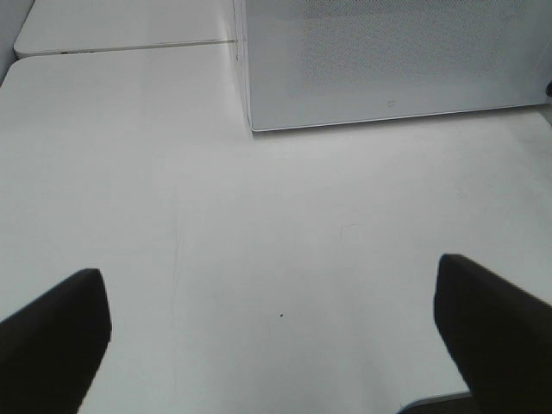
Q: What's the along-axis gap between the gripper tips and the microwave at pixel <388, 52>? Spell it out.
A: Thirty-nine centimetres
Q: Using the camera on the wrist, should the hand be nudged up or down to point right at the microwave at pixel <388, 52>?
A: Up
Q: Which side would I find the microwave at pixel <388, 52> on relative to my fingers, left or right?
A: Right
